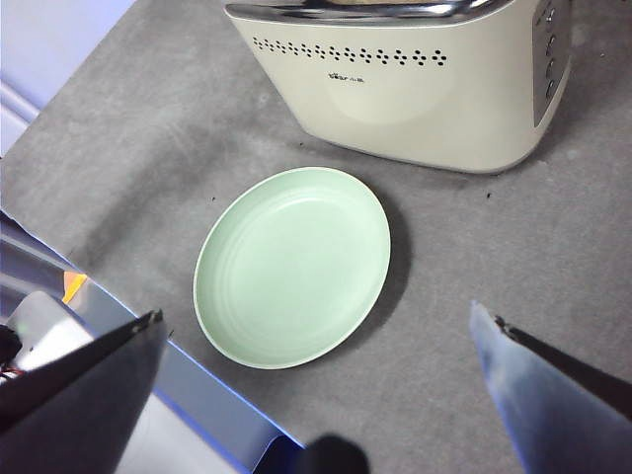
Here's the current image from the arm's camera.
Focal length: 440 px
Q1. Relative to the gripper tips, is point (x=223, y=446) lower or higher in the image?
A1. Lower.

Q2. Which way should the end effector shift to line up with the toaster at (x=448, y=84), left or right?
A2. Right.

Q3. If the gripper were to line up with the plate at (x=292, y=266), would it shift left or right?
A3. Left.

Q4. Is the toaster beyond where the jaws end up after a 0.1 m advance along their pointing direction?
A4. Yes.

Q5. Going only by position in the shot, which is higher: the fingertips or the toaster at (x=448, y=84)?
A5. The toaster at (x=448, y=84).

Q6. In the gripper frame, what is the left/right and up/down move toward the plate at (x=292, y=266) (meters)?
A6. Left: 0.029 m, down: 0.106 m.

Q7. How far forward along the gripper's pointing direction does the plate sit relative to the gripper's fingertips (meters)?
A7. ~0.264 m.

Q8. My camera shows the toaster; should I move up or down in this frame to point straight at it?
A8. Up.

